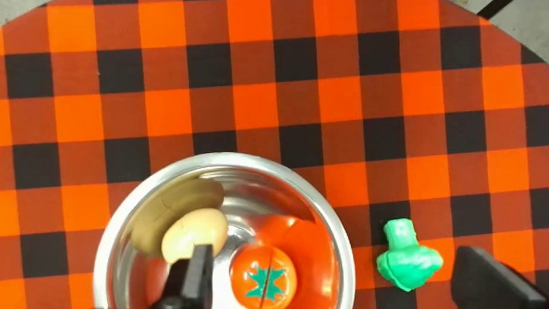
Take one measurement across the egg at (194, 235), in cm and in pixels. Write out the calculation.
Actual size ≈ 6.2 cm
Opposite edges: (161, 244), (228, 228)
Size in pixels = √((228 - 161)² + (244 - 228)²) = 69 px
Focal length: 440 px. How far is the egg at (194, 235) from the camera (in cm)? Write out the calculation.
Distance from the camera = focal length × actual size / size in pixels = 440 × 6.2 / 69 = 39.5 cm
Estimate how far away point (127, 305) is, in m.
0.363
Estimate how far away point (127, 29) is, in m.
0.406
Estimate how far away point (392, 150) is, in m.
0.426
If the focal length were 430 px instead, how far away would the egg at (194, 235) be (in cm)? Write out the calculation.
Distance from the camera = focal length × actual size / size in pixels = 430 × 6.2 / 69 = 38.6 cm
